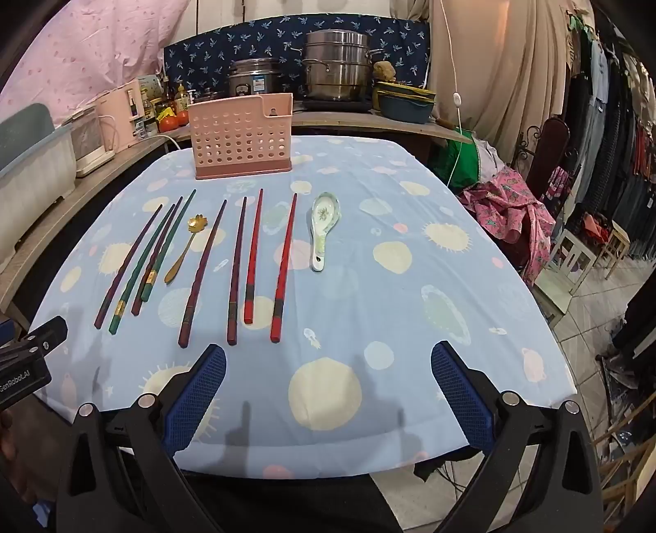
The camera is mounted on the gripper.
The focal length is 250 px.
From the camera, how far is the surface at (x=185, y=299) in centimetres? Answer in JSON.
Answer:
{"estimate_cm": 21.9}
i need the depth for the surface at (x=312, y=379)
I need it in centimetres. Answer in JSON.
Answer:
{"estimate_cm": 17.4}
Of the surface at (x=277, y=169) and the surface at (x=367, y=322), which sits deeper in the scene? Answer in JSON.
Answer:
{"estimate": "surface at (x=277, y=169)"}
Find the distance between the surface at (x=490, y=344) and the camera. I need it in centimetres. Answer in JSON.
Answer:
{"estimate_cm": 19.7}
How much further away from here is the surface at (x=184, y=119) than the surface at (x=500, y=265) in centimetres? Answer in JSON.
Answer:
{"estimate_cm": 54.5}
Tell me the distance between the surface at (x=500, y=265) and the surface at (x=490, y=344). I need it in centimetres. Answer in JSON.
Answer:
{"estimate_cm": 13.4}
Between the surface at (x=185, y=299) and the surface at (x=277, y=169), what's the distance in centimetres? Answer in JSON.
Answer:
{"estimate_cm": 30.6}
